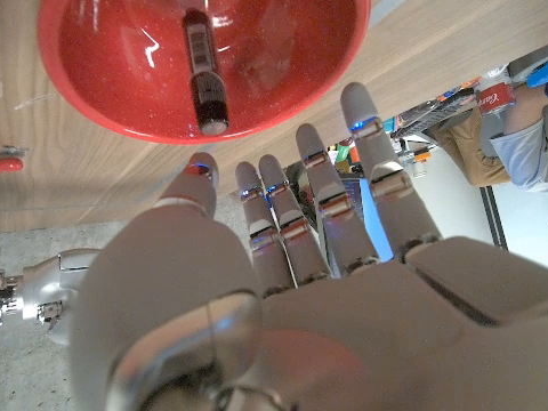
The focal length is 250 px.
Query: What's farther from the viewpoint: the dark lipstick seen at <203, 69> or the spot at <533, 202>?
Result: the spot at <533, 202>
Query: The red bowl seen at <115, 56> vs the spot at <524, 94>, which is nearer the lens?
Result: the red bowl seen at <115, 56>
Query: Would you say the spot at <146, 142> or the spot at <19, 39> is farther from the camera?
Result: the spot at <146, 142>
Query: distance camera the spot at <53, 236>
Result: ~621mm
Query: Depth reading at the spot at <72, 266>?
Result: ~312mm
